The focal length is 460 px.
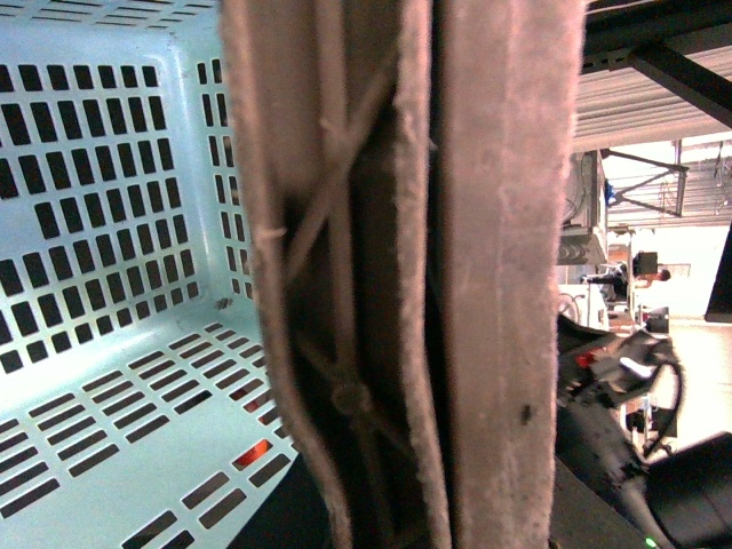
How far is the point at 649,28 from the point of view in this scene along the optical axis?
59.6cm

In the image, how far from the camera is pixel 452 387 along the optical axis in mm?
56

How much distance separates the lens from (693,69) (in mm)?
566

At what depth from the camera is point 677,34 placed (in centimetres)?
58.5

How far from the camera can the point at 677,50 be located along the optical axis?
59.6cm

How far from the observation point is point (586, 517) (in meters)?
0.06

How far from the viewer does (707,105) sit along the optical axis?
21.65 inches
